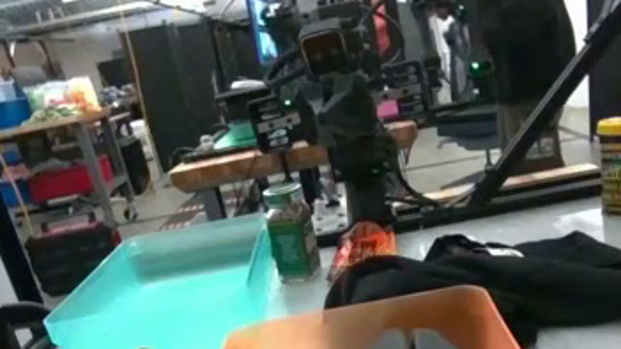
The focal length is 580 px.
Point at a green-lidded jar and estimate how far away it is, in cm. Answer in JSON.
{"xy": [291, 215], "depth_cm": 66.6}
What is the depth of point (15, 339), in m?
0.651
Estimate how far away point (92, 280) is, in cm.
62.2
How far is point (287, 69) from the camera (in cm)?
60.0
